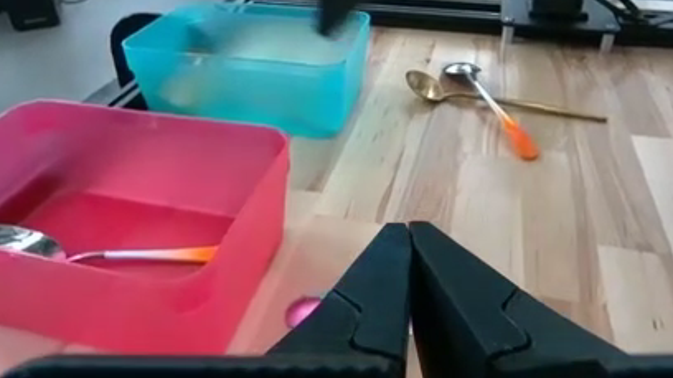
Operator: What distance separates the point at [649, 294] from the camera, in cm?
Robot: Looks like 29.0cm.
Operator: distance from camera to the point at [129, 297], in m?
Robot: About 0.232m.
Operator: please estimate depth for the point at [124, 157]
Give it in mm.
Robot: Approximately 350mm.
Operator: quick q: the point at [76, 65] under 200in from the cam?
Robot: yes
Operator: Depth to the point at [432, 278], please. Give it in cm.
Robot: Roughly 8.2cm.
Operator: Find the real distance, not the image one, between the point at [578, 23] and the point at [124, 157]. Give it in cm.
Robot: Close to 48.2cm.
